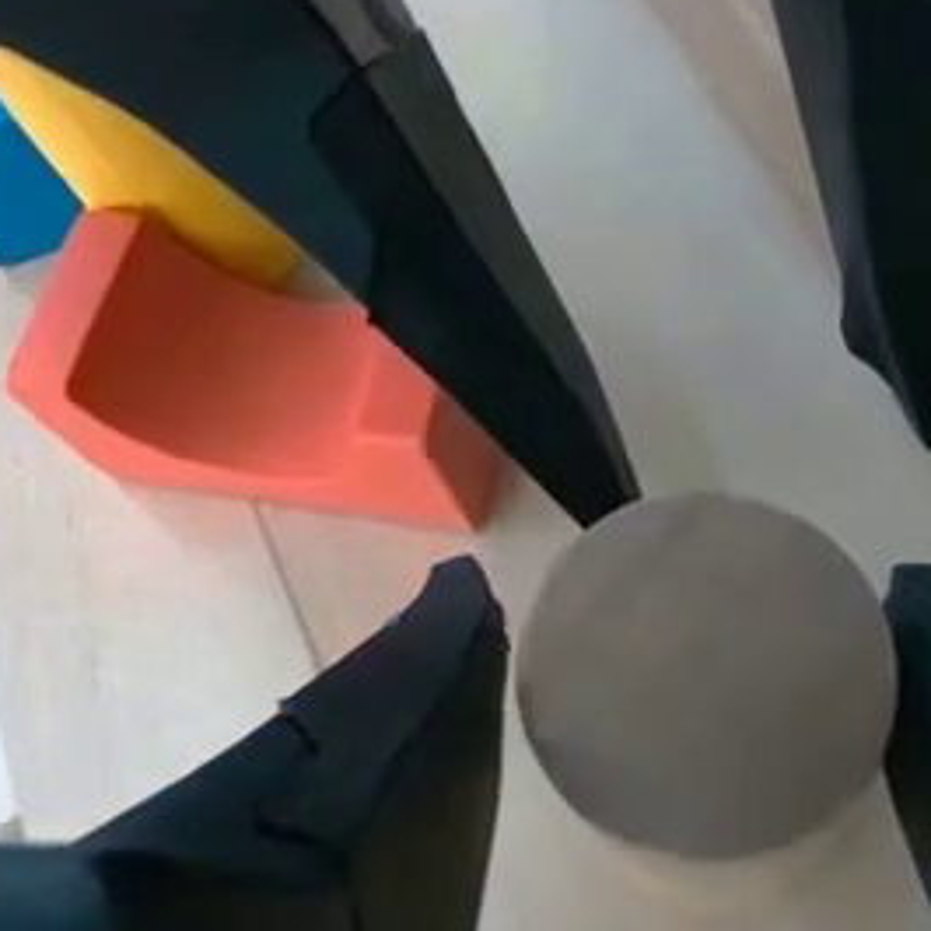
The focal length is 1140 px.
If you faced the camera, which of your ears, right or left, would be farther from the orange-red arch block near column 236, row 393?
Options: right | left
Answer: left
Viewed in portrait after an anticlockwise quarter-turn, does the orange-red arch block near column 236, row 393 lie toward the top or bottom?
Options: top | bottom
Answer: bottom
